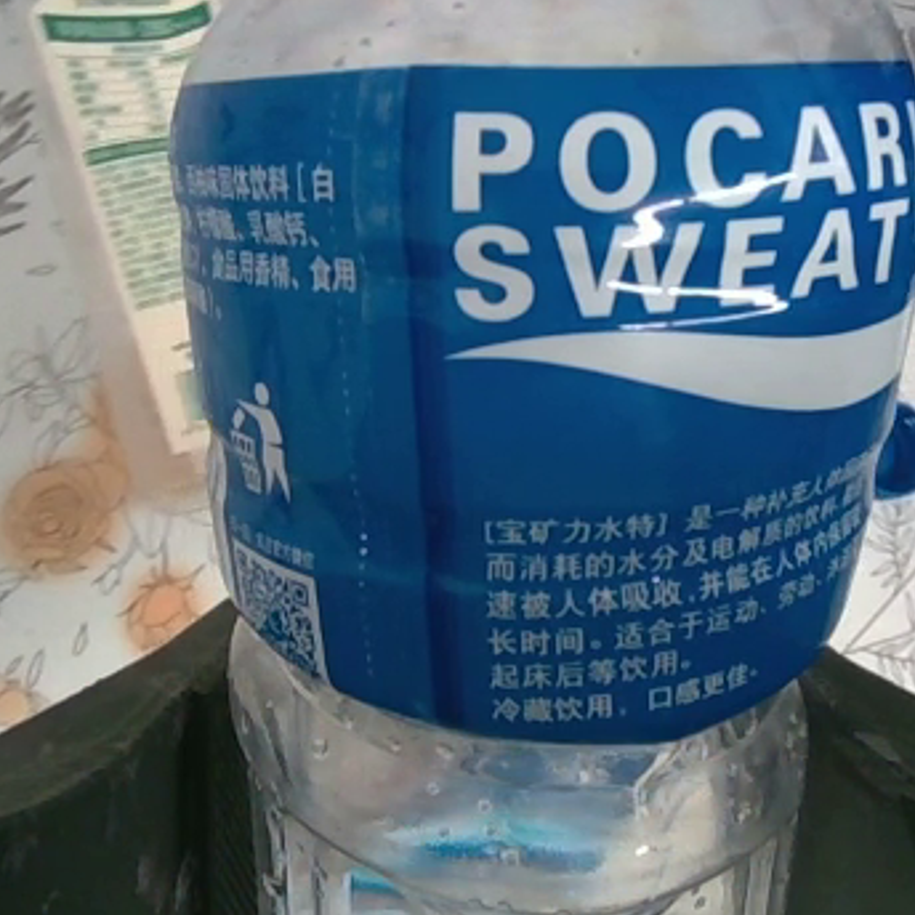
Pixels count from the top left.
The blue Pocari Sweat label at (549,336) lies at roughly 6.5 cm from the camera.
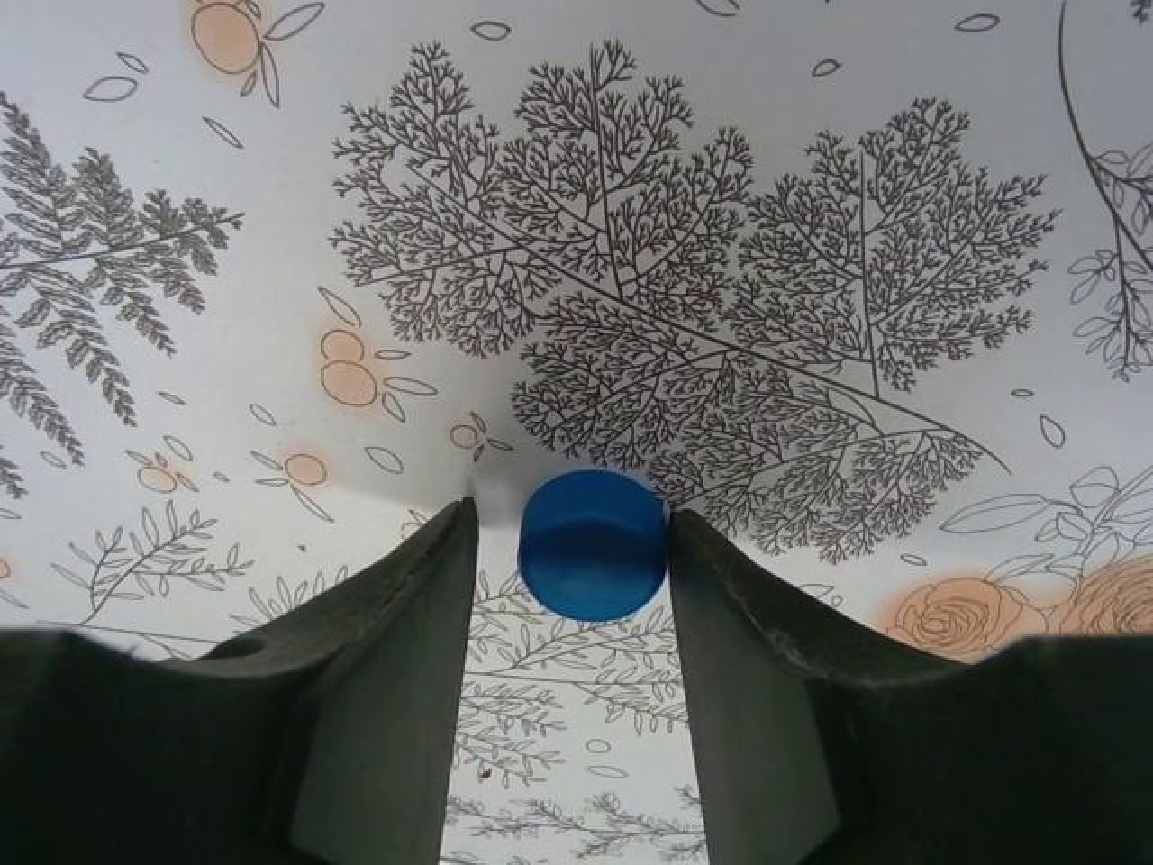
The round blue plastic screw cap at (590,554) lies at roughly 14.0 cm from the camera.
